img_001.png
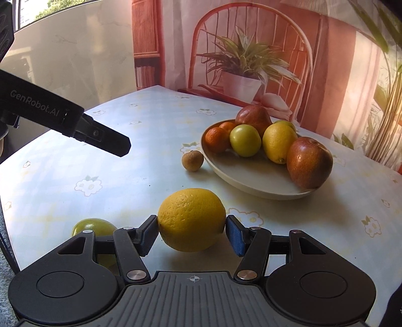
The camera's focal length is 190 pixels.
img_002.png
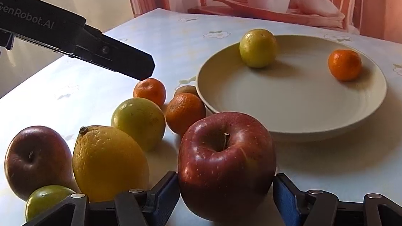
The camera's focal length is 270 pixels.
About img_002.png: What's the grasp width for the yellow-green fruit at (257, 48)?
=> Roughly 45mm.
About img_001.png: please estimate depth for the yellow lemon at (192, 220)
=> Roughly 117mm.
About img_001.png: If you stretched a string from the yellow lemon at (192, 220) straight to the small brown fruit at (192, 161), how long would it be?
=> Roughly 132mm.
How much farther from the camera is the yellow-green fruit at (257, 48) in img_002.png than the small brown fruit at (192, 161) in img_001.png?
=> 58mm.
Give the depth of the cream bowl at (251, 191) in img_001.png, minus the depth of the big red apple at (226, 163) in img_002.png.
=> 81mm.
